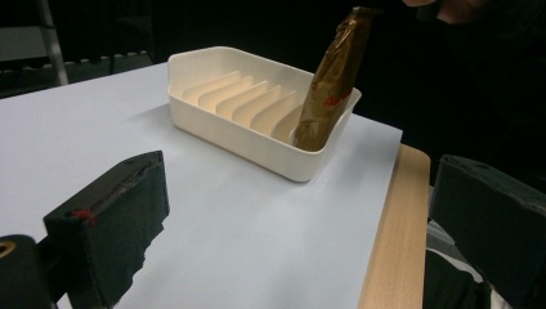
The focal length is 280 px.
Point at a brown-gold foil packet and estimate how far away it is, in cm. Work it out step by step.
Pixel: (331, 83)
Edge pixels: (317, 70), (353, 84)
Span in pixels = √((353 − 317)² + (84 − 70)²) = 39 px
True span ≈ 4.1 cm
Depth = focal length × true span / span in pixels = 280 × 4.1 / 39 = 29.4 cm
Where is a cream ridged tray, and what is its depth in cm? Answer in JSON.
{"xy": [219, 71], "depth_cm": 44.6}
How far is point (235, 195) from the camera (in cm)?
29.9
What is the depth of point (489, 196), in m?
0.061
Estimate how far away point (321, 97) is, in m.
0.290
